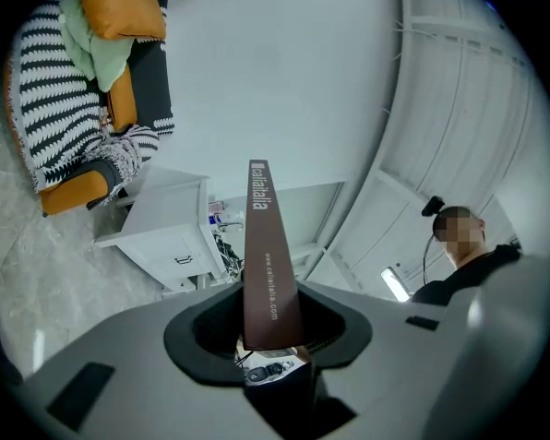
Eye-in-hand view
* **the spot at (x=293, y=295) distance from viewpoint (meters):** 0.09
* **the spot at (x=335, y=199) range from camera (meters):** 2.14
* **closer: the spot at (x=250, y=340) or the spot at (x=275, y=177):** spot at (x=250, y=340)
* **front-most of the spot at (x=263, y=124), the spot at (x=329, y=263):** spot at (x=263, y=124)
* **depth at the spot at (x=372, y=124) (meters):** 1.21
